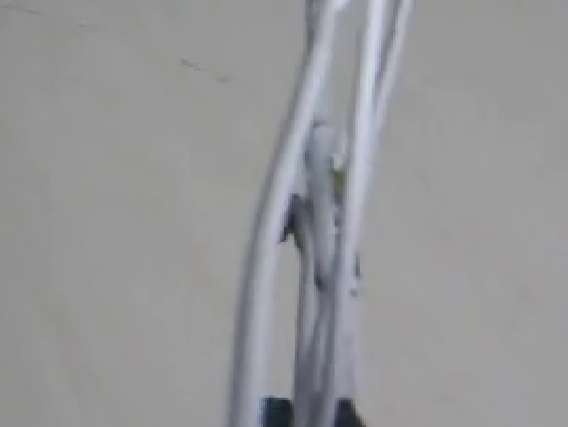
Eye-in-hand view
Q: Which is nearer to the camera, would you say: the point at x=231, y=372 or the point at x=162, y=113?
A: The point at x=231, y=372
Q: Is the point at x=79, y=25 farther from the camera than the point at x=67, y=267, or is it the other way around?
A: The point at x=79, y=25
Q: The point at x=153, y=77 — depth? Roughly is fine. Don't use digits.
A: Sixty centimetres
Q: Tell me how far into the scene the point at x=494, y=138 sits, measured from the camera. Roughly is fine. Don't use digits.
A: Fifty-eight centimetres
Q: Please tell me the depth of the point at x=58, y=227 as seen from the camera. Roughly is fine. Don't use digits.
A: Fifty-three centimetres
